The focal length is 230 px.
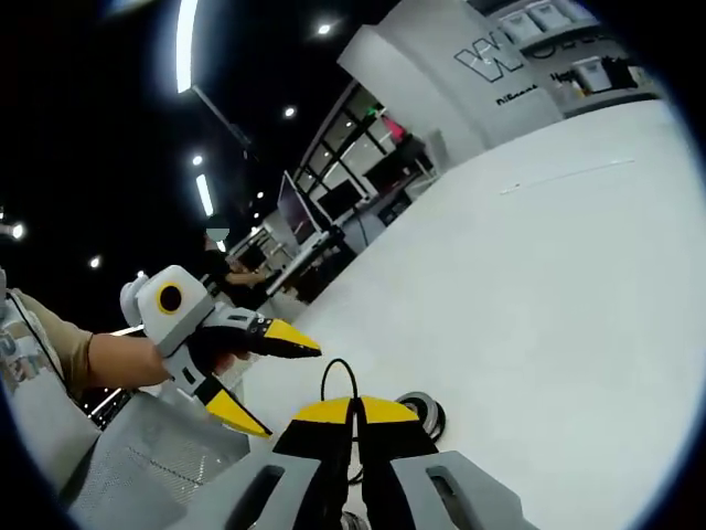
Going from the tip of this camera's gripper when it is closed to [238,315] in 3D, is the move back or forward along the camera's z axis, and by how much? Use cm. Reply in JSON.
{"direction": "forward", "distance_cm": 6.8}

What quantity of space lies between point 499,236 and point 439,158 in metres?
1.871

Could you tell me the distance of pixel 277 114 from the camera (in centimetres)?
230.7

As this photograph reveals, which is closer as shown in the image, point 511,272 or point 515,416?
point 515,416

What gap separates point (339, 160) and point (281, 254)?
6.326ft

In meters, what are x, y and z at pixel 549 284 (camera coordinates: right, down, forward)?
(0.166, 0.004, 0.149)

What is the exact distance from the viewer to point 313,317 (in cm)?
50.7

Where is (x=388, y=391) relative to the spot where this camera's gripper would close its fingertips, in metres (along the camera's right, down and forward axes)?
(0.025, 0.037, 0.064)

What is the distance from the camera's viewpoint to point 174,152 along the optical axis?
1551 mm

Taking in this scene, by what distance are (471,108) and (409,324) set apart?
1.831m

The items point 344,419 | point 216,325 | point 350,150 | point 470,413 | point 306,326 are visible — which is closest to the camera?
point 344,419

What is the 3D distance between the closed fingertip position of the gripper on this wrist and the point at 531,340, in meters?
0.123

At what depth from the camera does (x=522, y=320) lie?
0.148 meters

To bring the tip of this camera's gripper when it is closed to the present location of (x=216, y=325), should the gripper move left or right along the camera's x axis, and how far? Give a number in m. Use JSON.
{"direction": "left", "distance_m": 0.131}

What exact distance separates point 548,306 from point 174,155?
277.3cm

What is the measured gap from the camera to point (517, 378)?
0.116 m

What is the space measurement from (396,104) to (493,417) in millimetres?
2282

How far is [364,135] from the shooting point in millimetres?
2894

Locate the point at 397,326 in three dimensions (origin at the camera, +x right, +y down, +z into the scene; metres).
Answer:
(0.049, 0.054, 0.268)

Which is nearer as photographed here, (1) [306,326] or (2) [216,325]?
(2) [216,325]

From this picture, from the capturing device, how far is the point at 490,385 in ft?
0.418

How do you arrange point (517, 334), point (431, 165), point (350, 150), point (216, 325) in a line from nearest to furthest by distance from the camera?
point (517, 334) < point (216, 325) < point (431, 165) < point (350, 150)

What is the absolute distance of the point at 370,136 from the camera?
9.223 ft

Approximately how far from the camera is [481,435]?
0.336 ft

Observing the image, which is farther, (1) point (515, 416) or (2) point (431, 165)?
(2) point (431, 165)

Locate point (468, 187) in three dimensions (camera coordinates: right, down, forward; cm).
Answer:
(30.4, -25.1, 54.3)

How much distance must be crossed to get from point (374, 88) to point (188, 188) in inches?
93.79
